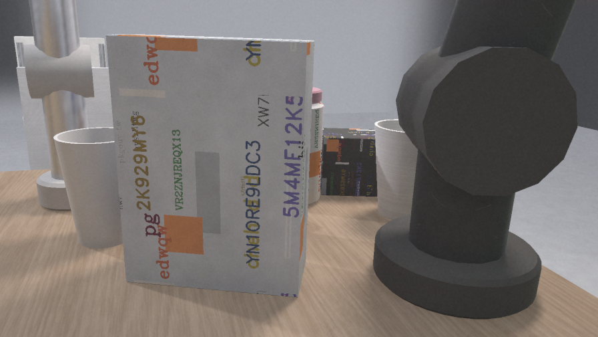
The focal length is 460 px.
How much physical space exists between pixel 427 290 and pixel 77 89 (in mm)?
438

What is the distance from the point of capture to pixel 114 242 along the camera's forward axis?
18.39 inches

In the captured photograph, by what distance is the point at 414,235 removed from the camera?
0.410 m

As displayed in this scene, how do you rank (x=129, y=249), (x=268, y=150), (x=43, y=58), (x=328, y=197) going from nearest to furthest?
(x=268, y=150), (x=129, y=249), (x=43, y=58), (x=328, y=197)

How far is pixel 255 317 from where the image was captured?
0.360 metres

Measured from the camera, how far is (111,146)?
432 mm

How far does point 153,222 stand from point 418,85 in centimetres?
24.5

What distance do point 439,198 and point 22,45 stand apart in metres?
2.516

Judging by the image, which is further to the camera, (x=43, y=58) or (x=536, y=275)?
(x=43, y=58)

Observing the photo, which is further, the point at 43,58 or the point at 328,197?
the point at 328,197

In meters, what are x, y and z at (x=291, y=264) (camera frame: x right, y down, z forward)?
(-0.006, 0.079, 0.380)

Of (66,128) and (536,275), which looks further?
(66,128)

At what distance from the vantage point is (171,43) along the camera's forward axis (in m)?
0.341

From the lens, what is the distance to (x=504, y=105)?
328mm

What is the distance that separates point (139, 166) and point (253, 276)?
12.9cm

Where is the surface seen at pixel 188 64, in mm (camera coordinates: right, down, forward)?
(-82, -77, 344)

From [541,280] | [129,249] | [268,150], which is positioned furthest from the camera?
[541,280]

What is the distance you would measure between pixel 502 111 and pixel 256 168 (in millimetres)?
186

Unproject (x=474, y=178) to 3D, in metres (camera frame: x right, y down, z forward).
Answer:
(0.130, 0.007, 0.343)

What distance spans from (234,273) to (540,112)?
0.267 metres

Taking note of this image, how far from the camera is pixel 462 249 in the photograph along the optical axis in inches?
14.92

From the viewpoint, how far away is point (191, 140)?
360 mm

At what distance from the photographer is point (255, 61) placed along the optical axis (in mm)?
337
